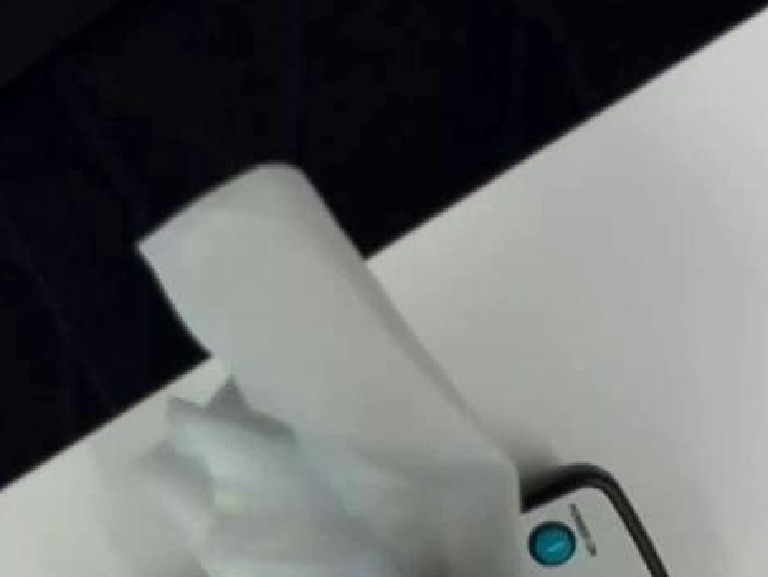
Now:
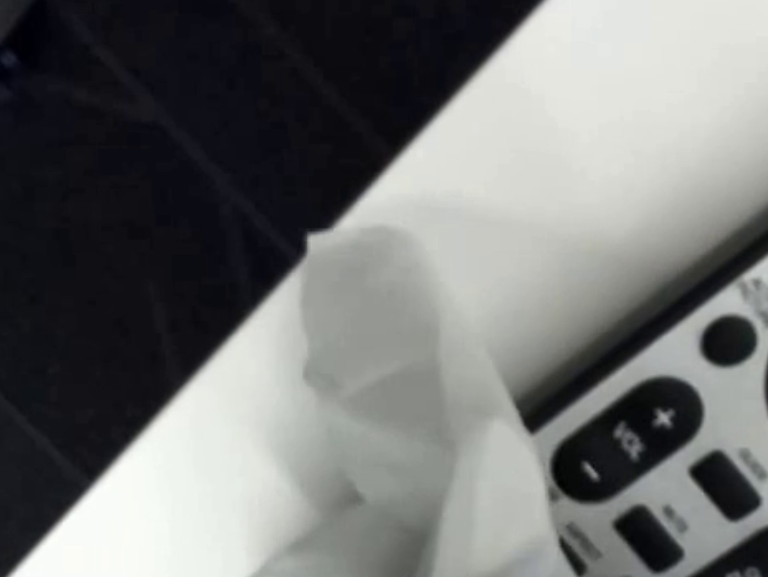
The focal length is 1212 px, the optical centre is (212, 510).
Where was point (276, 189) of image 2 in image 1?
[114, 353]
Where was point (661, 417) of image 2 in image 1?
out of view
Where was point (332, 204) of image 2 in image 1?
[160, 380]
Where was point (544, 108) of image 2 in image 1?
out of view
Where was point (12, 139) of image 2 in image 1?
out of view
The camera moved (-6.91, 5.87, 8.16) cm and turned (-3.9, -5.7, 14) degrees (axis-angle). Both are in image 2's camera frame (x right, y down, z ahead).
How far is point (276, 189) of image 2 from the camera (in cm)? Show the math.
Match in image 1: (114, 353)
Lens distortion: small
Corrected for the turn = (114, 353) rotated by (3.9, 5.7, -14) degrees = (188, 284)
Disparity in y = 284 − 189 = 95 px
Pixels from centre = 284 − 510 = -226 px
Depth = (focal length × move down − pixels from centre × move ahead) / disparity = (1212 × 5.87 − (-226) × 8.16) / 95 = (7114.44 − (-1844.16)) / 95 = 8958.6 / 95 = 94.3 cm
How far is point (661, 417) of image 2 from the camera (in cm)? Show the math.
Match in image 1: out of view, so can't triangulate
Depth ≈ 16.6 cm
